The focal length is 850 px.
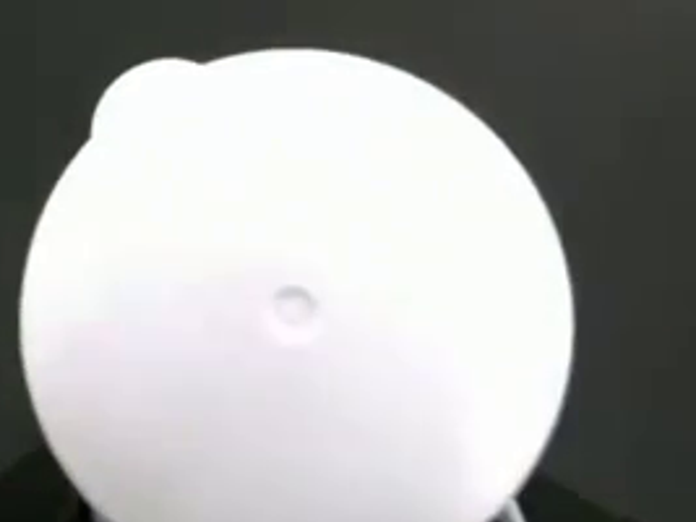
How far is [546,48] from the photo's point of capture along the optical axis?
0.791ft

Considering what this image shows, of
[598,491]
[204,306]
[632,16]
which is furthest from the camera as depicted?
[632,16]

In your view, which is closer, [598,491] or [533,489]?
[533,489]

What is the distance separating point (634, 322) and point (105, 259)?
0.17 meters

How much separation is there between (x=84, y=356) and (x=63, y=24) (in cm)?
15.5

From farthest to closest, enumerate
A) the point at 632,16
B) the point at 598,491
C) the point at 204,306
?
the point at 632,16 → the point at 598,491 → the point at 204,306

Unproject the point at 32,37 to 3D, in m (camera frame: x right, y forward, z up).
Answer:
(-0.076, 0.194, 0.054)

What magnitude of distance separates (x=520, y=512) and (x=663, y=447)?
0.14 metres

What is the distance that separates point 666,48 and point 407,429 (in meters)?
0.21

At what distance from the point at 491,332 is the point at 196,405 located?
0.083ft

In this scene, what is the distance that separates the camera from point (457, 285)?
2.92 inches

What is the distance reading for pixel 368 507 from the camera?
69 millimetres

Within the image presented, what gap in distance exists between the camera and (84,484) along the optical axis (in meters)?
0.06

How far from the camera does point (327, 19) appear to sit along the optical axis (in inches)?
8.78

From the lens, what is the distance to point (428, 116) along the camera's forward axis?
0.08 metres

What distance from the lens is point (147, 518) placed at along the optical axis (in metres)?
0.06

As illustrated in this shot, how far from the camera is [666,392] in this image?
0.21 metres

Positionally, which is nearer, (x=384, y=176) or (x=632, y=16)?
(x=384, y=176)

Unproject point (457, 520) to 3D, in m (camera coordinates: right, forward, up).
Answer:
(0.008, 0.071, -0.021)

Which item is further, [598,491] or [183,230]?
[598,491]

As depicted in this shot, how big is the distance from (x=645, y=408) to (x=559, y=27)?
4.07 inches

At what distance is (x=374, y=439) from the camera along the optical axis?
7.0 centimetres

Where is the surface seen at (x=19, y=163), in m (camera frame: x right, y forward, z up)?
(-0.074, 0.182, 0.022)
